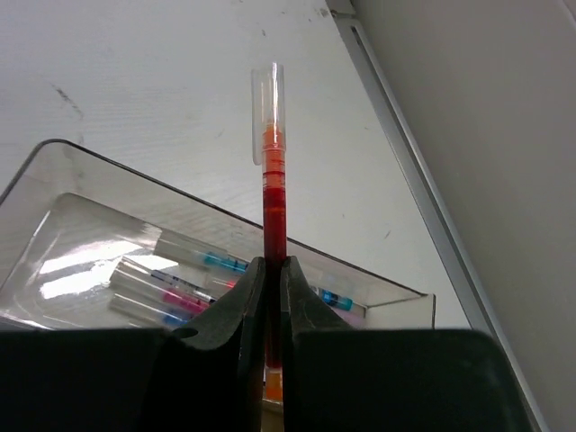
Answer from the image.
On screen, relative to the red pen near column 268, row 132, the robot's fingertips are lower.
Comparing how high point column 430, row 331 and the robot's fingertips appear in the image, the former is lower.
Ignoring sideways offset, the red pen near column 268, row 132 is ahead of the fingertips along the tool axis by 0.033 m.
